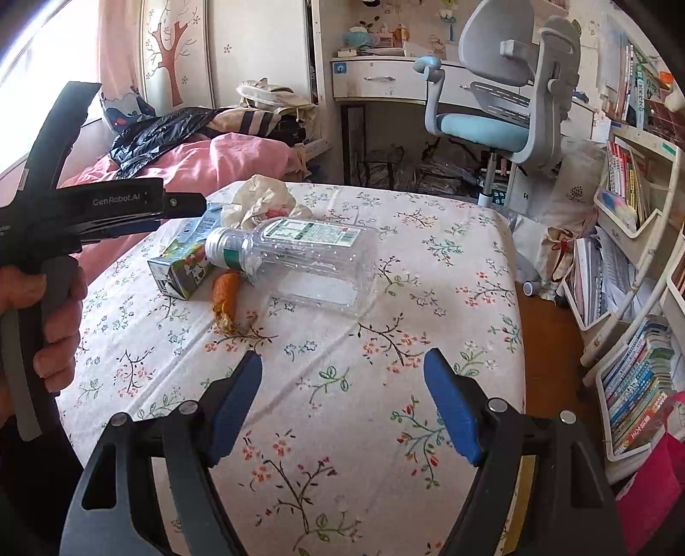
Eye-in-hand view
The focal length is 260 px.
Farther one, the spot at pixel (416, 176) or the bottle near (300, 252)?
the spot at pixel (416, 176)
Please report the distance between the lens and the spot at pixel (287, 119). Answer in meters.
0.857 meters
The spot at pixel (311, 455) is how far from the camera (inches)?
4.8 inches
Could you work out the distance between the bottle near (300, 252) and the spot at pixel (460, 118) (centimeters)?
66.8 centimeters
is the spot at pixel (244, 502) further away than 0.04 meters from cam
yes
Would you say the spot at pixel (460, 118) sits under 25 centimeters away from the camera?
no
